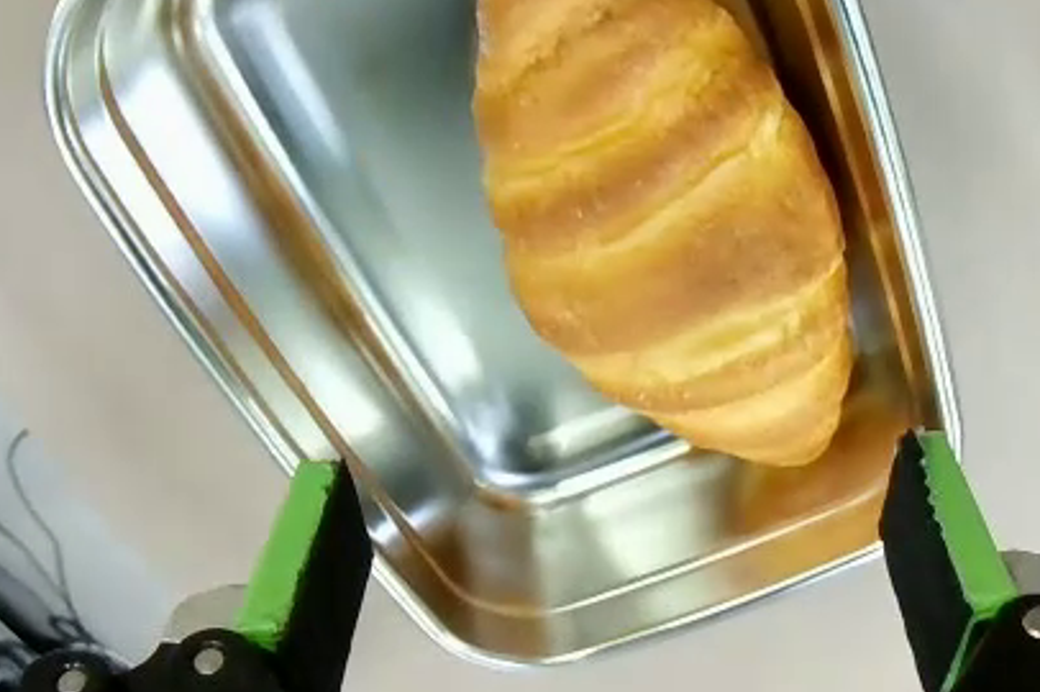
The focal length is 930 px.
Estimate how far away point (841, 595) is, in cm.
28.7
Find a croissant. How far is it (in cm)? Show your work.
Pixel: (651, 206)
Edges: (496, 222), (807, 136)
Apparent span = √((807 − 496)² + (222 − 136)²) = 323 px
Real span ≈ 6.1 cm
Distance from the camera = focal length × real span ÷ apparent span = 930 × 6.1 ÷ 323 = 17.6 cm
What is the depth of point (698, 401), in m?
0.185
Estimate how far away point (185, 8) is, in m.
0.176
